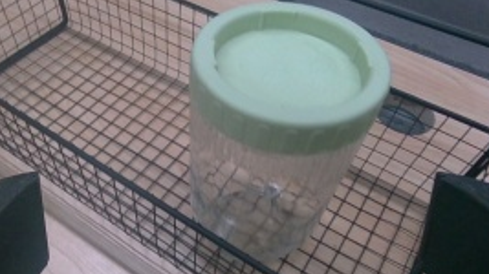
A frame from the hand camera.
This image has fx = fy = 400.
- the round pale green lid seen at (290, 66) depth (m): 0.169
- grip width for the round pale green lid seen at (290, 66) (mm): 73
